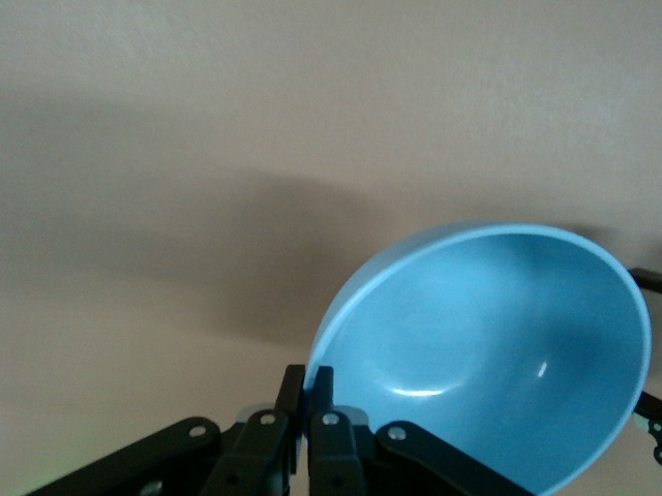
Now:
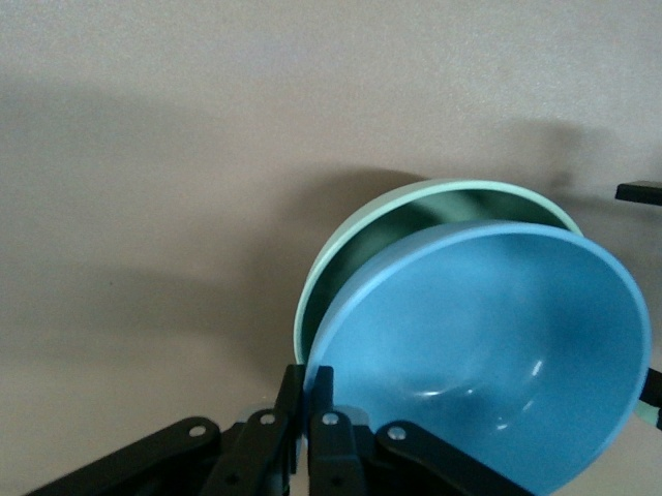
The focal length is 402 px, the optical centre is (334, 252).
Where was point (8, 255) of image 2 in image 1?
[211, 303]
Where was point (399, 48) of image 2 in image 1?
[464, 184]
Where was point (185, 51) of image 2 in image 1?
[333, 187]
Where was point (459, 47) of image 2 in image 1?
[503, 183]
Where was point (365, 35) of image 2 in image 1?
[443, 177]
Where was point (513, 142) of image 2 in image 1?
hidden
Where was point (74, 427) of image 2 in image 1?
[231, 415]
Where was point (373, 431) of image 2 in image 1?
moved
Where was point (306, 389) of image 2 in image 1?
on the gripper
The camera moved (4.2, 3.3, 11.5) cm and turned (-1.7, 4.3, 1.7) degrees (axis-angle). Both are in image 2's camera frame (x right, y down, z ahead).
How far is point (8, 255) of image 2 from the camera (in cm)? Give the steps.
In image 1: (211, 303)
Lens distortion: small
Without the rotation = (211, 303) rotated by (1.7, -4.3, -1.7) degrees = (179, 296)
Parallax in x = 179 - 8 = 171 px
Pixels from centre = 179 - 334 = -155 px
Depth = (focal length · move right - pixels from centre · move ahead) / parallax = (402 · 4.2 - (-155) · 11.5) / 171 = (1688.4 - (-1782.5)) / 171 = 3470.9 / 171 = 20.3 cm
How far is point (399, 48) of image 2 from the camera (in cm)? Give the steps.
In image 1: (464, 184)
Lens distortion: small
Without the rotation = (464, 184) rotated by (1.7, -4.3, -1.7) degrees = (430, 170)
Parallax in y = 170 - 48 = 122 px
Pixels from centre = 170 - 252 = -82 px
Depth = (focal length · move down - pixels from centre · move ahead) / parallax = (402 · 3.3 - (-82) · 11.5) / 122 = (1326.6 - (-943)) / 122 = 2269.6 / 122 = 18.6 cm
